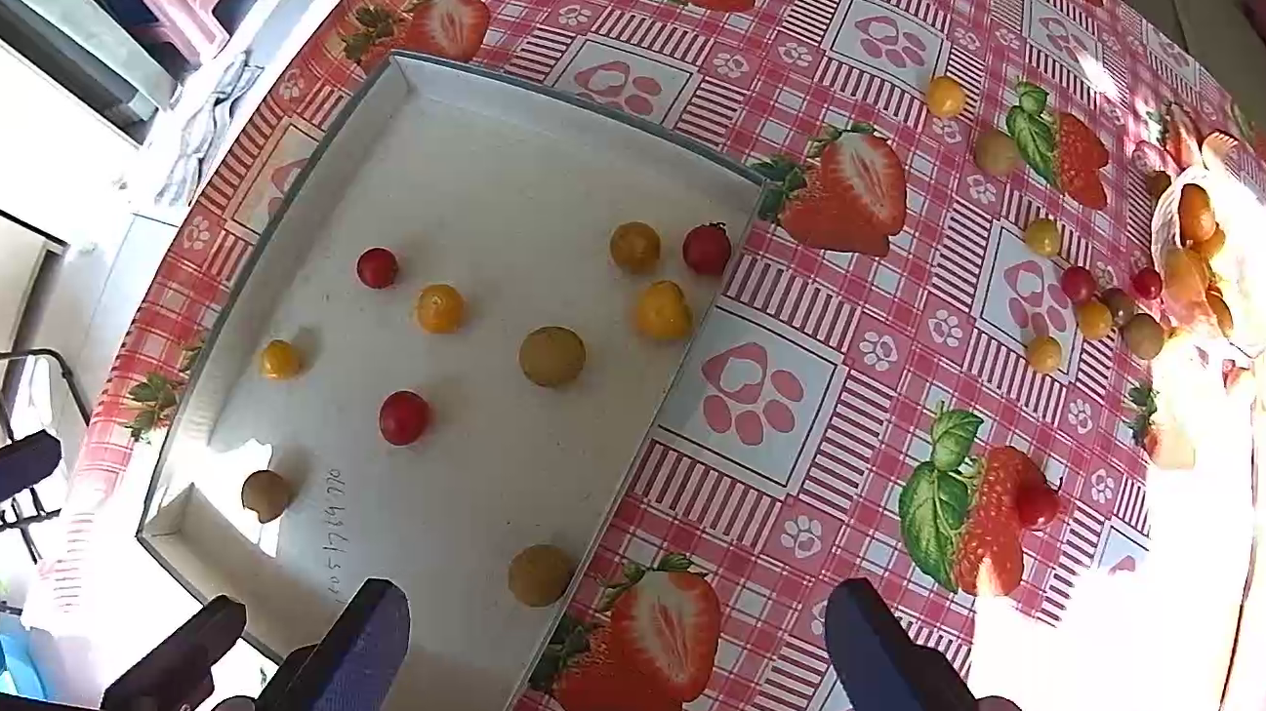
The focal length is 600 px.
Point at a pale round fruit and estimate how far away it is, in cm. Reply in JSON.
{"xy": [551, 354], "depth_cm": 24.0}
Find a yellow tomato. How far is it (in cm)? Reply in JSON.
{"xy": [665, 314], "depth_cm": 24.3}
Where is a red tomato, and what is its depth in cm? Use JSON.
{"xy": [404, 415], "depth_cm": 24.3}
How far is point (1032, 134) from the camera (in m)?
0.27
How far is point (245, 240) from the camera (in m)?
0.26
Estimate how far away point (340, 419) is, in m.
0.26
